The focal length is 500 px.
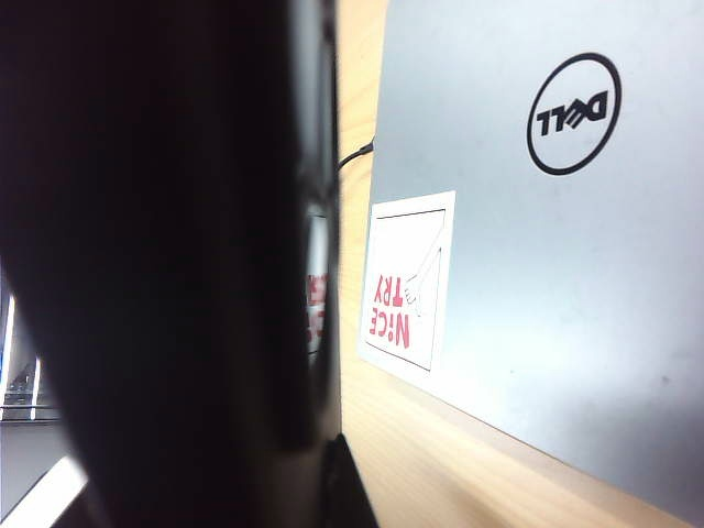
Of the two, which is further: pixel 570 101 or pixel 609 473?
pixel 570 101

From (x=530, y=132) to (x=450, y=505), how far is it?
178mm

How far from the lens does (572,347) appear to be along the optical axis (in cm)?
16.0

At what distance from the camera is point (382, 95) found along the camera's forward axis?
1.026 feet

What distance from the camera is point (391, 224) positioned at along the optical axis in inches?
11.23

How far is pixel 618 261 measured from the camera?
14.7cm

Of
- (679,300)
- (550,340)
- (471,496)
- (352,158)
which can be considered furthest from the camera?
(352,158)

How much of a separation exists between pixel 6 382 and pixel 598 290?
2.991 m

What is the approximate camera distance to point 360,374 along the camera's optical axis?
0.356 m

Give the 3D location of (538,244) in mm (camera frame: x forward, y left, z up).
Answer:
(177, -64, 6)

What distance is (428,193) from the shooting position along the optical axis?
24.9 cm

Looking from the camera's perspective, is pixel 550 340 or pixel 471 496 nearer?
pixel 550 340

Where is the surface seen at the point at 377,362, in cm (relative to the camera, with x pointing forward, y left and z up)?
(28.4, -1.1, -5.7)

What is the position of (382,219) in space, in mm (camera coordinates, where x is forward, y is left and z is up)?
(297, -14, 26)

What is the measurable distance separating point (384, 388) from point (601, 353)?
186 mm

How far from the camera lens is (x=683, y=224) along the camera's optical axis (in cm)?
13.0

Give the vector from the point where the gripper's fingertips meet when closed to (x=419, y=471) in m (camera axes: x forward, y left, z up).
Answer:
(0.177, -0.042, -0.077)

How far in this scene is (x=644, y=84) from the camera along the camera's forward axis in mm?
144

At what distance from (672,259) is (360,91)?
12.56 inches

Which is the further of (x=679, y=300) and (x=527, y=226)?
(x=527, y=226)

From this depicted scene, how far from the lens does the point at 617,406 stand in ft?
0.471

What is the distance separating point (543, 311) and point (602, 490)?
0.062m

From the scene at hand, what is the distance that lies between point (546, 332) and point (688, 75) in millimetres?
86

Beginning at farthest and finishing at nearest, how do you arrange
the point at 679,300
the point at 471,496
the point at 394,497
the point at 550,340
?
the point at 394,497, the point at 471,496, the point at 550,340, the point at 679,300

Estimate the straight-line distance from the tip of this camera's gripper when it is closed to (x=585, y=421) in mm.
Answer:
98

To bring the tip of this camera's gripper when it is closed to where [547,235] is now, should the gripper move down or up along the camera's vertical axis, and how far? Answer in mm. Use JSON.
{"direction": "up", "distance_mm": 46}
